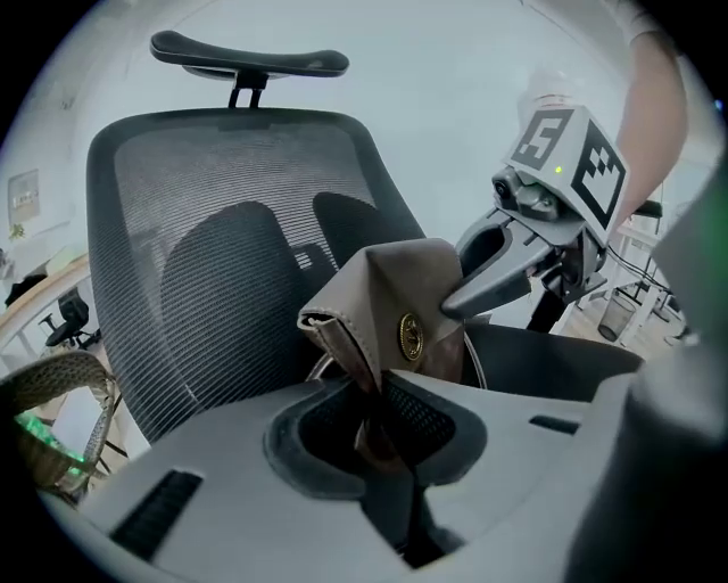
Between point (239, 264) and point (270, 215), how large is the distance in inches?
2.52

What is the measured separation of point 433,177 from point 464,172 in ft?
0.438

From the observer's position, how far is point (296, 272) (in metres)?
0.162

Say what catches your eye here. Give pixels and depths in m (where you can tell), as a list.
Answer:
- black mesh office chair [217,228]
- taupe leather bag [398,302]: 0.134 m

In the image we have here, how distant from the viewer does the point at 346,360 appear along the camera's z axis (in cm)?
9.4

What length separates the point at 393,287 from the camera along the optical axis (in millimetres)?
133

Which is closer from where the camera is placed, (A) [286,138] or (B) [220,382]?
(B) [220,382]

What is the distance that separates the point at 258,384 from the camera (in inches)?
4.56

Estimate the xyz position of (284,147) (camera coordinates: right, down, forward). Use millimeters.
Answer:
(-125, -217, 206)

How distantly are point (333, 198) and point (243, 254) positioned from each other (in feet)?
0.464

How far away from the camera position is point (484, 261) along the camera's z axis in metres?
0.158

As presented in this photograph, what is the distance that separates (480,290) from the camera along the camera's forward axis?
11.6 cm

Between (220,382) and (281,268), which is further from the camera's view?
(281,268)

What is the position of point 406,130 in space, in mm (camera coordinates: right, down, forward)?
(144, -564, 476)

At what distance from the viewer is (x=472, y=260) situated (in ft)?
0.535

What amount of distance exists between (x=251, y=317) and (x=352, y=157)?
0.337 meters

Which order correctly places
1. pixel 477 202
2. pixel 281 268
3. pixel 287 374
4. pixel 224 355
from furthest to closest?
pixel 477 202
pixel 281 268
pixel 287 374
pixel 224 355

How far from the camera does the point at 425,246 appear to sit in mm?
142
